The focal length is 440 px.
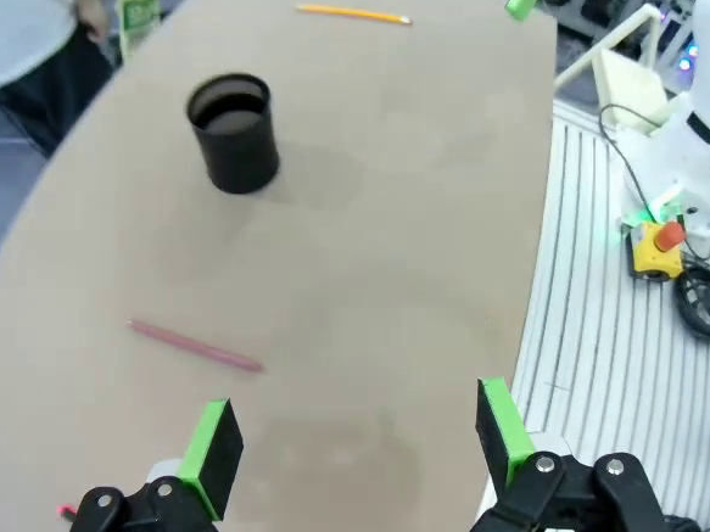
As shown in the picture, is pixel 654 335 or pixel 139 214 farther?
pixel 654 335

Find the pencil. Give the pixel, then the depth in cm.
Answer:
(352, 14), 59.8 cm

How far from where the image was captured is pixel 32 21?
619 mm

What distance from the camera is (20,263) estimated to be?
1.358 ft

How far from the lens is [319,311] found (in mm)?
421

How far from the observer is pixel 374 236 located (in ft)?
1.496

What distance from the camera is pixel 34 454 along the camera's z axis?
33.7cm

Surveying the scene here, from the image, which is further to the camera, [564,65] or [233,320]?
[564,65]

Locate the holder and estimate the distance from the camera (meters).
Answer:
(234,132), 0.376 meters

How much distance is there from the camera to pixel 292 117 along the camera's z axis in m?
0.512

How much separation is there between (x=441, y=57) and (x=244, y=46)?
0.916 feet

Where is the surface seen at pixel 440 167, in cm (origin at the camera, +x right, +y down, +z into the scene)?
(9.9, -11.4, 49.8)

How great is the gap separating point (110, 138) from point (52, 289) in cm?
20.5

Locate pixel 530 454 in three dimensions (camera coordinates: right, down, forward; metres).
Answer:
(0.045, 0.048, 0.099)

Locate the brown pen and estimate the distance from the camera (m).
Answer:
(195,347), 0.393 m

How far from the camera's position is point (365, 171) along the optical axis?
48.8 cm

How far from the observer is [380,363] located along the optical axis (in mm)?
405

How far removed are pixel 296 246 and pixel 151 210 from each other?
0.560 ft

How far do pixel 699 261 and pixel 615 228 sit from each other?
0.594ft

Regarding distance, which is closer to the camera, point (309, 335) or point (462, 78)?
point (309, 335)
